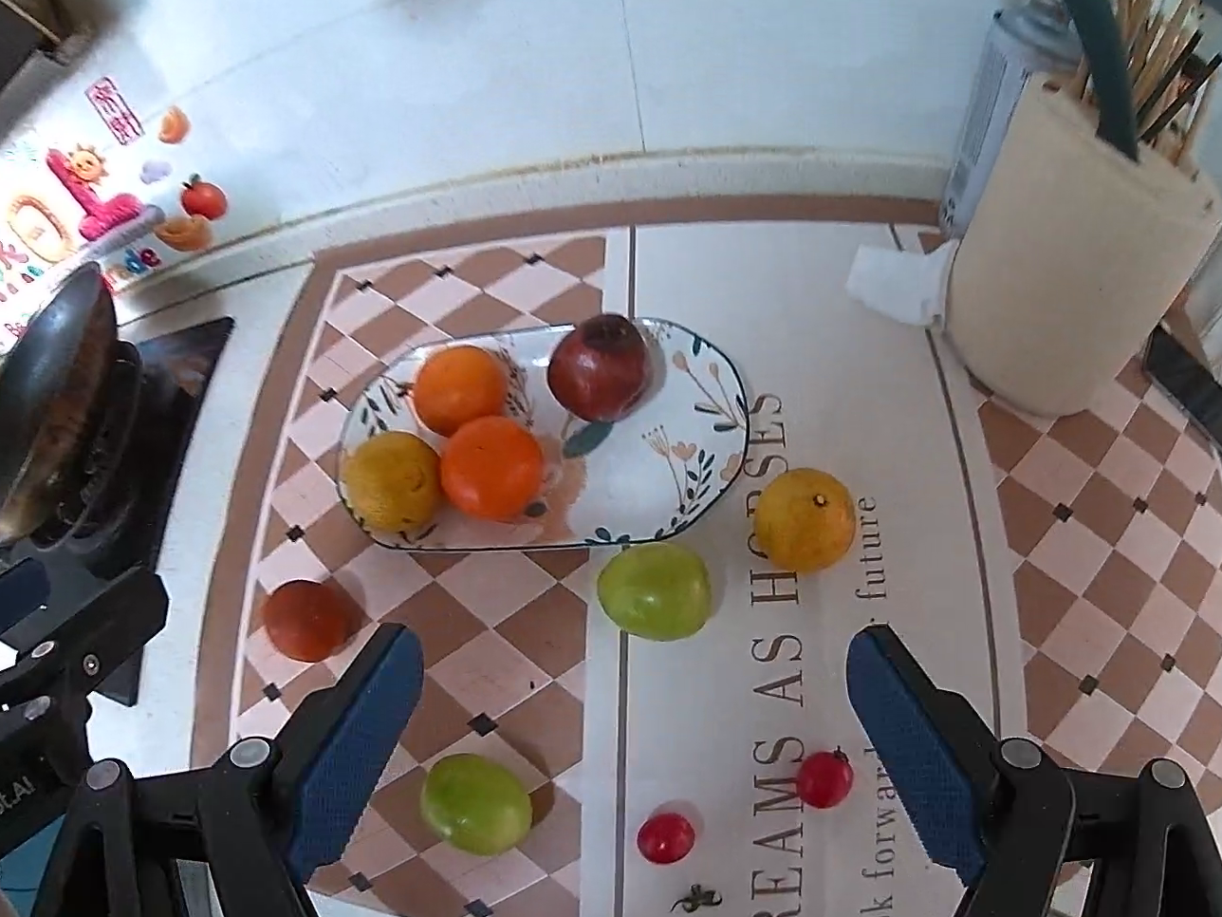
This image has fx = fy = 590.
- Suppose the yellow fruit @ (803,516) is moved to where the orange @ (491,461) now sits. Which way does it go in the image, right or left?
- Left.
- Which way would a fan aimed from the orange @ (491,461) at the yellow fruit @ (803,516) push the air, left or right as seen by the camera?
- Right.
